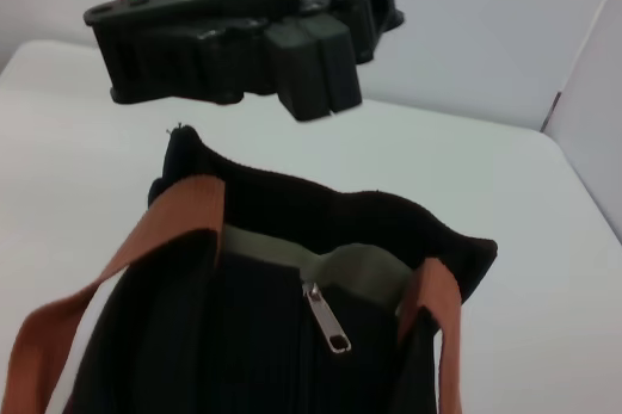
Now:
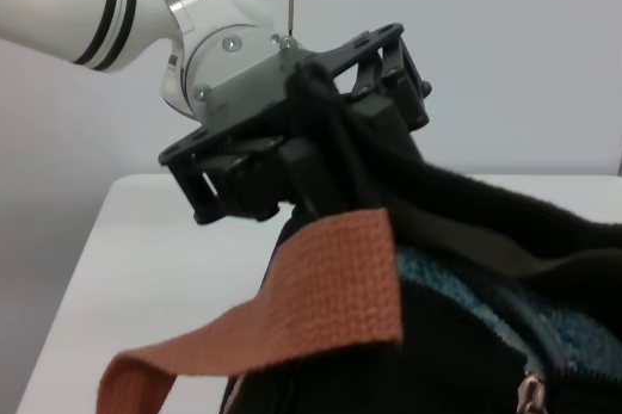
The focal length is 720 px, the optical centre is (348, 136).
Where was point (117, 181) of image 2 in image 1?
[26, 44]
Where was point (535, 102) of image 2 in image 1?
[477, 44]
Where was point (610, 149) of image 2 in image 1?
[538, 105]
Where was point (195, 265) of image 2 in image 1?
[95, 148]
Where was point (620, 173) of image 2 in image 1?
[542, 129]
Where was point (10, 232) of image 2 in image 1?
out of view
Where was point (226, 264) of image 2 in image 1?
[128, 153]
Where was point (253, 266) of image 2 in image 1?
[157, 160]
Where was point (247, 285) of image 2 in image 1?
[147, 179]
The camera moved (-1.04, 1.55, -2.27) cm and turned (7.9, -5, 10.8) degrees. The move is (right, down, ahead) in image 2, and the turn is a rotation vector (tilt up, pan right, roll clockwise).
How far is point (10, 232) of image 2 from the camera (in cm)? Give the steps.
Match in image 1: out of view, so can't triangulate
Estimated depth ~ 80.8 cm
